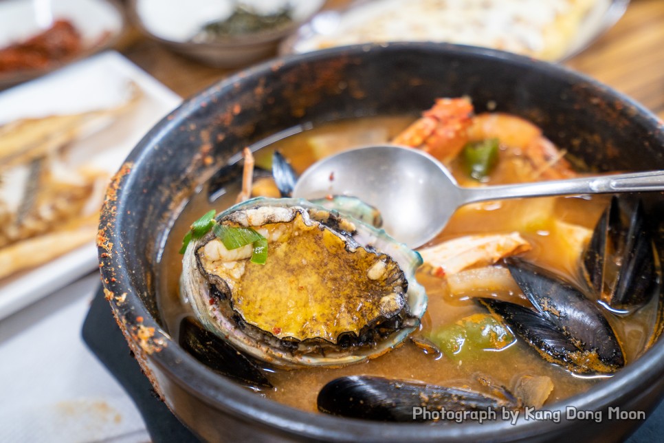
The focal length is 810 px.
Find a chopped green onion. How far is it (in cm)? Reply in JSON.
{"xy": [236, 236], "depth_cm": 23.8}
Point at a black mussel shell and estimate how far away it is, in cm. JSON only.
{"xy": [399, 399], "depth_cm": 22.1}
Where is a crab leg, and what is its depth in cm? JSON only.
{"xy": [471, 252], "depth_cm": 27.0}
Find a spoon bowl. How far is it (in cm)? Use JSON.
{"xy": [389, 188], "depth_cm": 29.3}
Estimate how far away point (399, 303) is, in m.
0.233
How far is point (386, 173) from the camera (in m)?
0.295
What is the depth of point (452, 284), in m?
0.264
